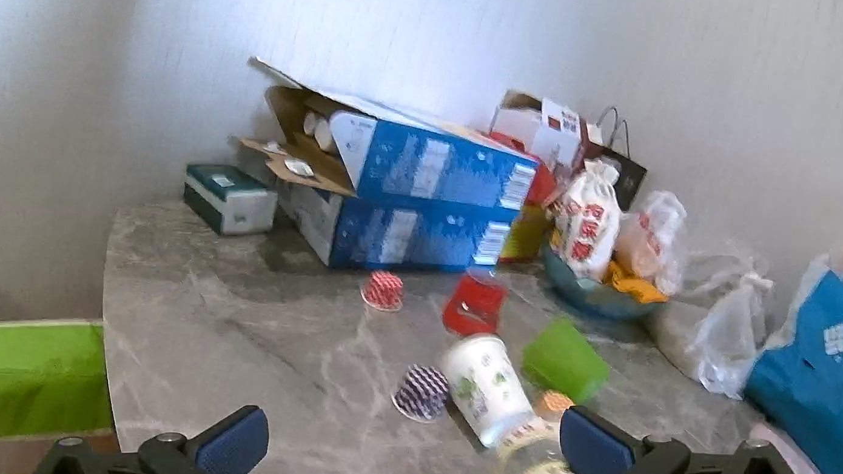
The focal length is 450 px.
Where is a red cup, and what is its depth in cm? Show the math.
Pixel: (474, 301)
Edges: (448, 301), (499, 313)
Span in the image = sqrt((499 - 448)**2 + (313 - 301)**2) = 52 px
True span ~ 6.2 cm
Distance = focal length * true span / span in the image = 450 * 6.2 / 52 = 53.7 cm
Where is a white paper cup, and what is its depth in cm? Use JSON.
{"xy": [489, 389], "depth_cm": 37.0}
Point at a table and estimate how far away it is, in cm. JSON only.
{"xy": [231, 325], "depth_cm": 42.1}
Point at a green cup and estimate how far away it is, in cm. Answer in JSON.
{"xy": [565, 359], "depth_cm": 46.4}
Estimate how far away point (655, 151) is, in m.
1.02
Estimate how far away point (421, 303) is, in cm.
58.1
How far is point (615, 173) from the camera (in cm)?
67.7
